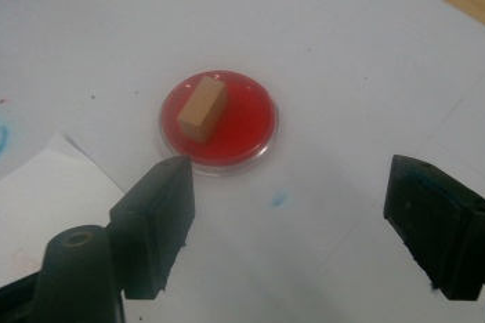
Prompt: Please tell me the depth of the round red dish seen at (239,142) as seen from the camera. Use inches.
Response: I'd estimate 7.6 inches.

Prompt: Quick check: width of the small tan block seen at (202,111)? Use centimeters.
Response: I'd say 2.3 centimeters.

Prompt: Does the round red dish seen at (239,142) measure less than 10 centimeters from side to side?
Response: yes

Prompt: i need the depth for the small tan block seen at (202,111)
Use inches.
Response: Maybe 6.9 inches.

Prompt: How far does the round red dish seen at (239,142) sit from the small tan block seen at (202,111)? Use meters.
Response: Around 0.033 meters.

